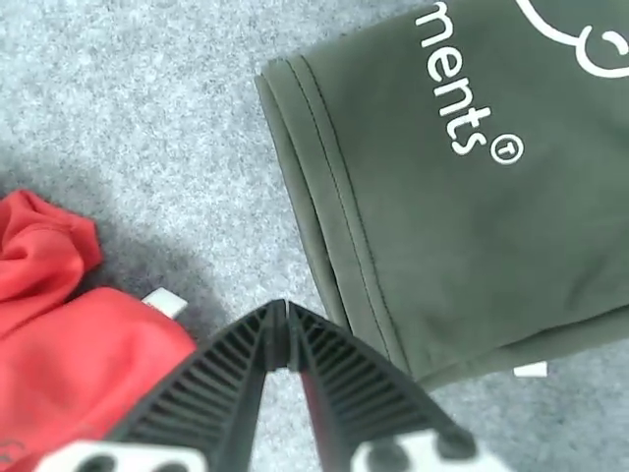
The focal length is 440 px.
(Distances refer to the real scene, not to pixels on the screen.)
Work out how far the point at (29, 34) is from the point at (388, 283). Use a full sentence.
The actual distance between the point at (29, 34) and the point at (388, 283) is close to 20.2 cm.
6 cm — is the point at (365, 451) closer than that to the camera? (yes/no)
no
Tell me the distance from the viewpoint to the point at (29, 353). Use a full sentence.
Seen from the camera, the point at (29, 353) lies at a depth of 15.9 cm.
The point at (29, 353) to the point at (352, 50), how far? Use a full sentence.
From the point at (29, 353) to the point at (352, 50) it is 17.1 cm.
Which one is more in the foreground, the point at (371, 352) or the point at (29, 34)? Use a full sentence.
Of the point at (371, 352) and the point at (29, 34), the camera is closer to the point at (371, 352).
